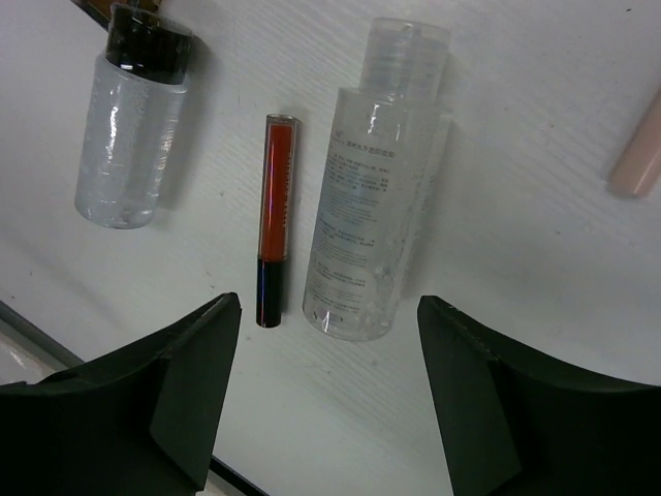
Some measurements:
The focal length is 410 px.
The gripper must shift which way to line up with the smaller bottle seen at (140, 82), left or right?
left
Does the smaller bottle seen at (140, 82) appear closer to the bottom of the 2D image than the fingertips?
no
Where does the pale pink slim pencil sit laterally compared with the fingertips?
4 in to the right
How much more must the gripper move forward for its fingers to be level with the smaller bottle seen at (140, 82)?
3 in
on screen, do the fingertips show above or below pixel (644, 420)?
above
